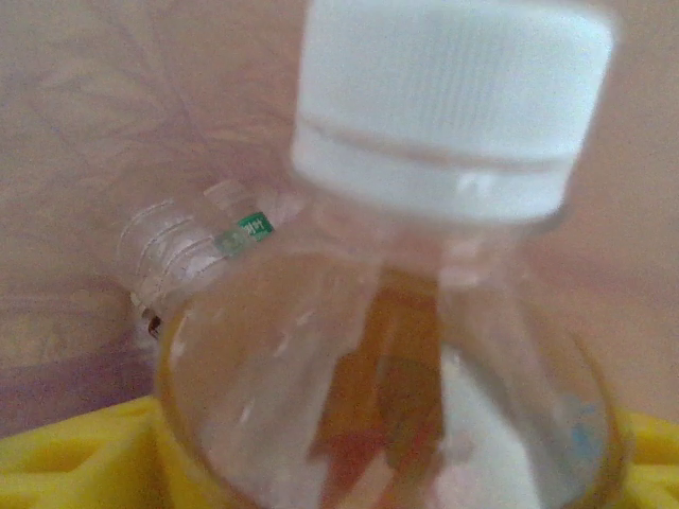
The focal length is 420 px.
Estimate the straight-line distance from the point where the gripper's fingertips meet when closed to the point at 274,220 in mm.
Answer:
237

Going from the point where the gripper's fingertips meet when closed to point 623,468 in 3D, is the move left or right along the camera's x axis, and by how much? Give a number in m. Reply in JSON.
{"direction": "right", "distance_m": 0.039}

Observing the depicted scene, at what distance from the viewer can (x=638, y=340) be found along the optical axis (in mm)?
139

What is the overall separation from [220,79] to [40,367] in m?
0.157

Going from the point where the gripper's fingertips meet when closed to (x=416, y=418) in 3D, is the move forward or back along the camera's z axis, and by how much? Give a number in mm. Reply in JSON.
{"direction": "back", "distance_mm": 39}

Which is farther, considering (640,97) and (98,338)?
(98,338)

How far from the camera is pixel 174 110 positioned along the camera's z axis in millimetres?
177

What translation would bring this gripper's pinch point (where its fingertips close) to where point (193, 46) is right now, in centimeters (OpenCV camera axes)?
(-5.5, -10.9, 5.3)

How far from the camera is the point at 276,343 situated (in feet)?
0.199

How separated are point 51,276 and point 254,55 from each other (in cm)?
14.0

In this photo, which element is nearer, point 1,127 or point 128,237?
point 1,127

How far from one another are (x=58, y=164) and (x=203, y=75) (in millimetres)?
68

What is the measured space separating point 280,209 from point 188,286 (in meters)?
0.124

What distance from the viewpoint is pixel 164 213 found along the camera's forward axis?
0.208m

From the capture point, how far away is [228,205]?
25.3 cm

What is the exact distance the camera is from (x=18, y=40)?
0.116 meters

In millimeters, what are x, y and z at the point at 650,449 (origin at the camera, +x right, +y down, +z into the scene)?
(52, 33, 69)

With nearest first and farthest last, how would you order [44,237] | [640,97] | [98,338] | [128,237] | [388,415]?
[388,415], [640,97], [44,237], [128,237], [98,338]

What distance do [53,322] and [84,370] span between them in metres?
0.038

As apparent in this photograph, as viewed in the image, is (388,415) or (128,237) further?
(128,237)

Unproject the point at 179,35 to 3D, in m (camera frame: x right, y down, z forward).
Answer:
(-0.056, -0.074, 0.140)

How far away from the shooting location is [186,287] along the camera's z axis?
20.7 cm

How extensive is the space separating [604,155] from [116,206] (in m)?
0.207

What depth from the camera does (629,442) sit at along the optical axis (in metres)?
0.069

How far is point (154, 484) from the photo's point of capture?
7.4 centimetres

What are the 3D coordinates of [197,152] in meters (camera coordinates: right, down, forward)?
(-0.075, -0.053, 0.212)

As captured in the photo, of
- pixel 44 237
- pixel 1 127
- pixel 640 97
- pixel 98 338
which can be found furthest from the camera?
pixel 98 338
